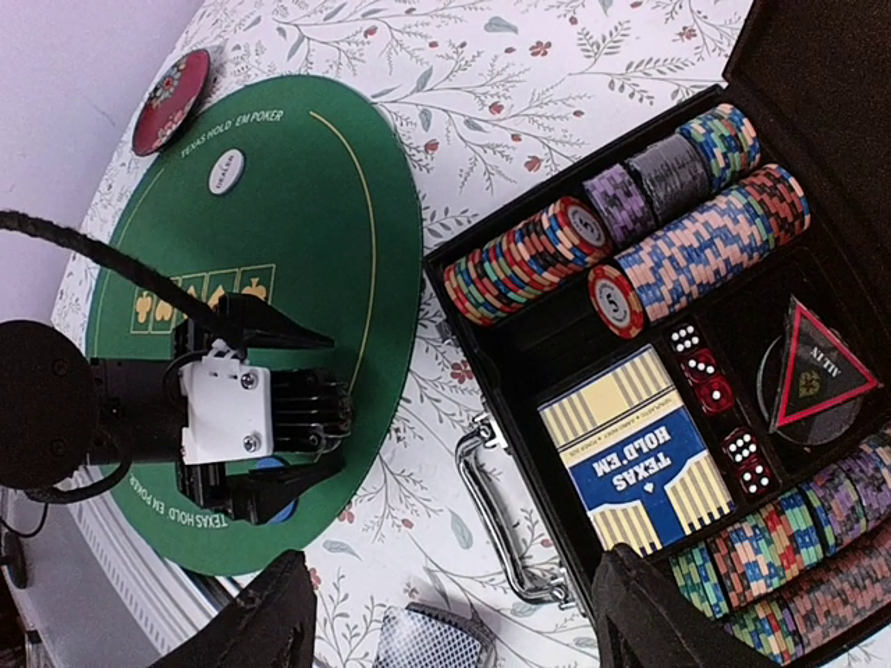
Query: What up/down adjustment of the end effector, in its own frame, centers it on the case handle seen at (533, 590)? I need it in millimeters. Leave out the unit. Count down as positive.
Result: 137
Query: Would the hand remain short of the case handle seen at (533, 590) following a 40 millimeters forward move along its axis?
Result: Yes
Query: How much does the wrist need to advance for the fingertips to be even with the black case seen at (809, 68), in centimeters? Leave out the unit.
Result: 12.8
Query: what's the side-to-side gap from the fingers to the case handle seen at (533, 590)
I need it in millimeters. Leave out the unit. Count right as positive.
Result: 46
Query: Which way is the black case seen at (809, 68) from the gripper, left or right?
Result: right
